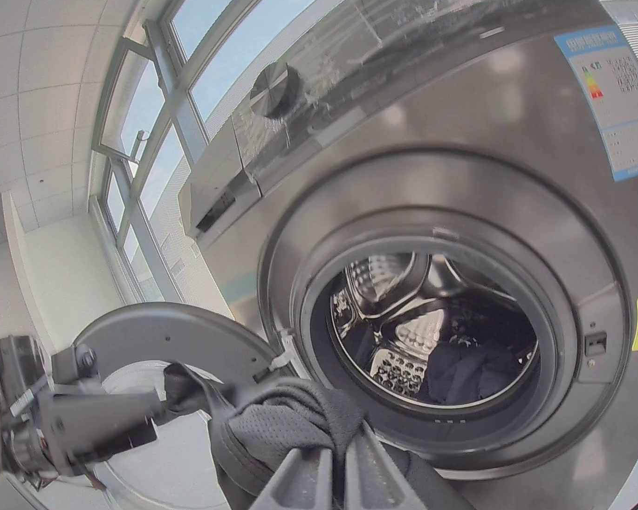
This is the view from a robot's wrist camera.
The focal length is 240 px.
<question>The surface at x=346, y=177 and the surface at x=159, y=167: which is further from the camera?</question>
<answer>surface at x=159, y=167</answer>
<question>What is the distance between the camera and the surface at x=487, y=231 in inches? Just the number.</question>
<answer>6.7</answer>
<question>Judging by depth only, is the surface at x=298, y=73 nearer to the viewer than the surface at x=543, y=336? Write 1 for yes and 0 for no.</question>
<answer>0</answer>
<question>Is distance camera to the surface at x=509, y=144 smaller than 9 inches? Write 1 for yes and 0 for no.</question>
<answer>1</answer>
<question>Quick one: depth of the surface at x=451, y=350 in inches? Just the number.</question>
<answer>15.6</answer>
